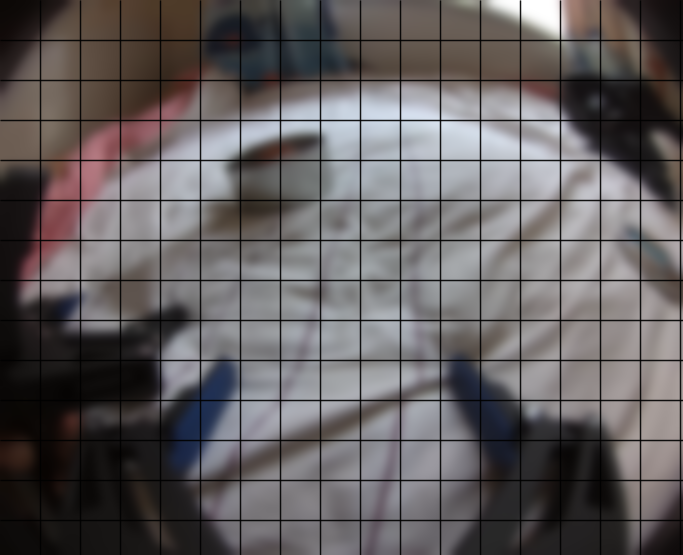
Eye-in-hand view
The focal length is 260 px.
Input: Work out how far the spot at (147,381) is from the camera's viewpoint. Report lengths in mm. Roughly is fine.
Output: 90 millimeters
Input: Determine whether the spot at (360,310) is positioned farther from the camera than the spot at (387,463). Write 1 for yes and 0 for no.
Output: 1
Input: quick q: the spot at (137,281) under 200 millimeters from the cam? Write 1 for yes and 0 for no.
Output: 1
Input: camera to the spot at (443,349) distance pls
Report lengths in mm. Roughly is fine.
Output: 112 millimeters
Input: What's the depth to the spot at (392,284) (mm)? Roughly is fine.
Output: 143 millimeters
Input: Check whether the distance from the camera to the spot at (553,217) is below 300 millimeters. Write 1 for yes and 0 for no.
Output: 1
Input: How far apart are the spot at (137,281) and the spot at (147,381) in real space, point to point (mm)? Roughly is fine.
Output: 85 millimeters
